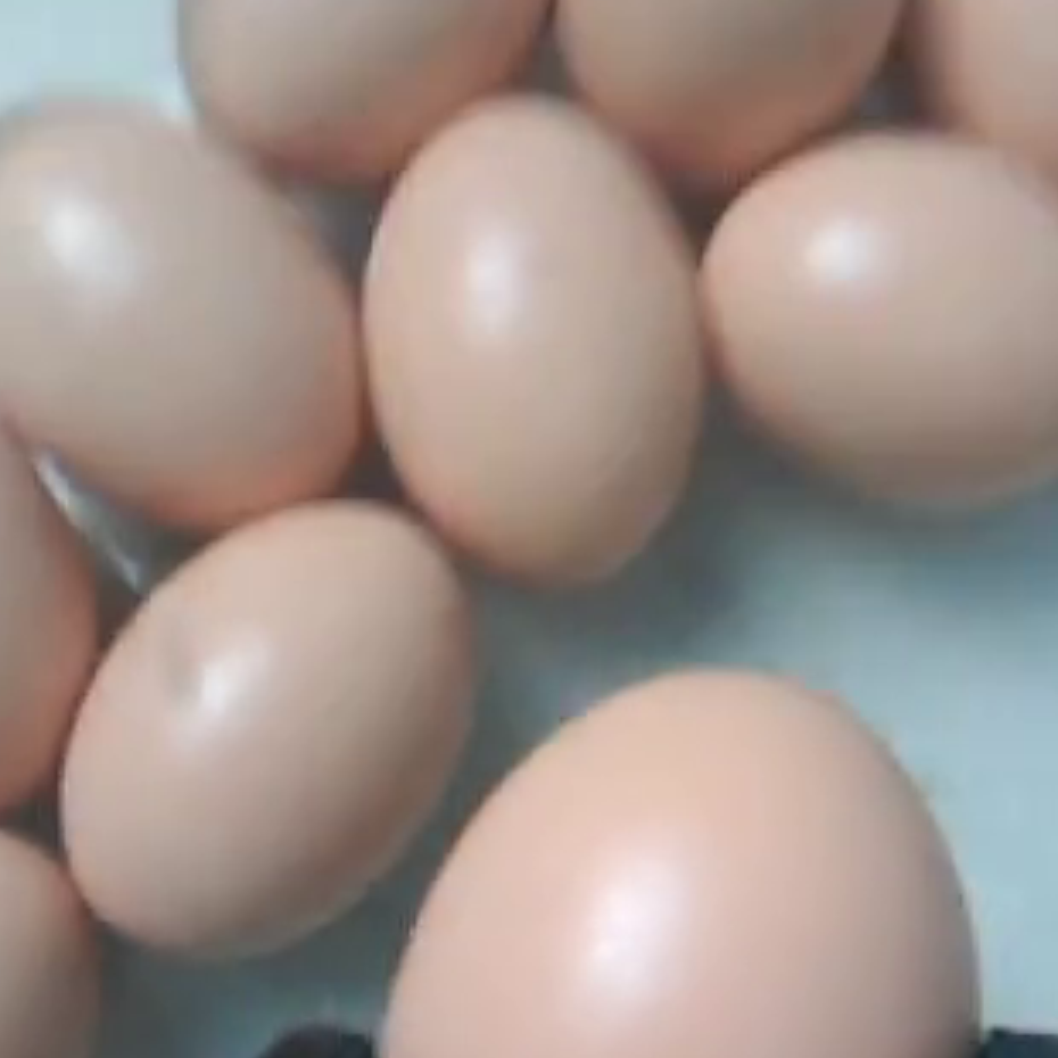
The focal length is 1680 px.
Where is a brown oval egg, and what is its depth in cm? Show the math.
Position in the image: (145, 308)
Opposite edges: (38, 442), (264, 186)
Size in pixels = sqrt((264 - 38)^2 + (442 - 186)^2) = 341 px
Physical size ≈ 4.2 cm
Distance = focal length * physical size / size in pixels = 1680 * 4.2 / 341 = 20.7 cm
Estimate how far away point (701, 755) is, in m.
0.108
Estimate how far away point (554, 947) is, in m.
0.102
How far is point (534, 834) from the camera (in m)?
0.108
